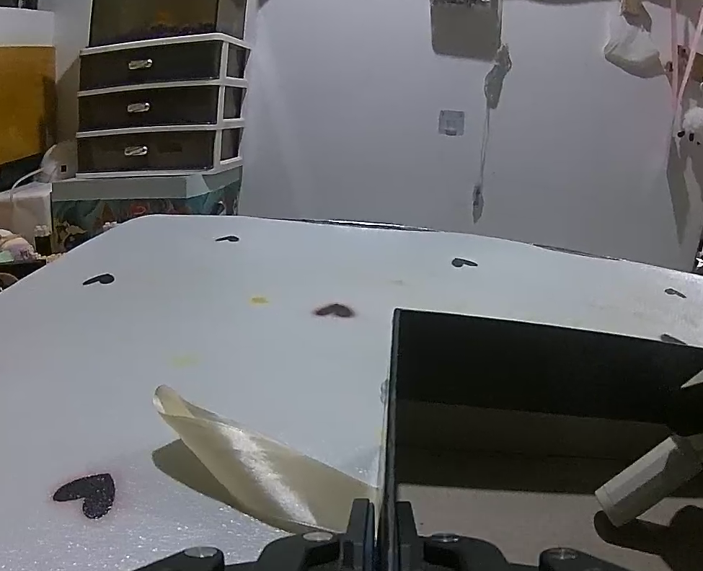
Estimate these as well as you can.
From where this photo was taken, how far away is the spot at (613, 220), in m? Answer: I'd estimate 1.175 metres.
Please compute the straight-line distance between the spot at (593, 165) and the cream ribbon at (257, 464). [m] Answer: I get 1.173 metres.
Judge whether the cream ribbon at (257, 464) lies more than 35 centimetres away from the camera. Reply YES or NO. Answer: NO
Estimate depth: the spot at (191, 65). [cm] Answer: 98.2 centimetres, roughly.
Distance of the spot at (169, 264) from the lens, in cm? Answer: Looks like 49.2 centimetres.
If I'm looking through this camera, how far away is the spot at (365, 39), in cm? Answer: 113.4 centimetres from the camera.
